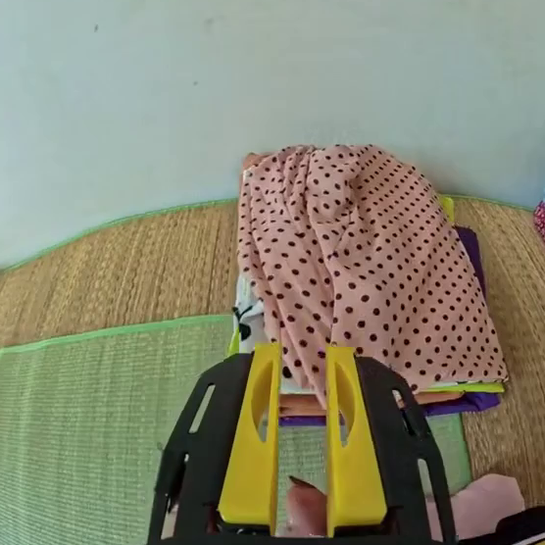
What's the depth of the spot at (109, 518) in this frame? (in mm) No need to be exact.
228
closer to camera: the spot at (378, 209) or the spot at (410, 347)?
spot at (410, 347)
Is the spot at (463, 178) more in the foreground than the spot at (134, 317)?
no
